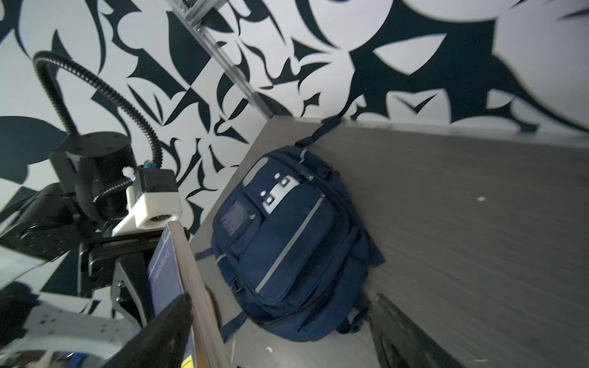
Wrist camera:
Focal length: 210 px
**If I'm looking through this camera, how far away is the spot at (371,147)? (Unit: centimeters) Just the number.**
51.2

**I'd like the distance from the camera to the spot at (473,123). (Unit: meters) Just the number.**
0.397

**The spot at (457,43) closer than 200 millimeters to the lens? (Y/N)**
N.

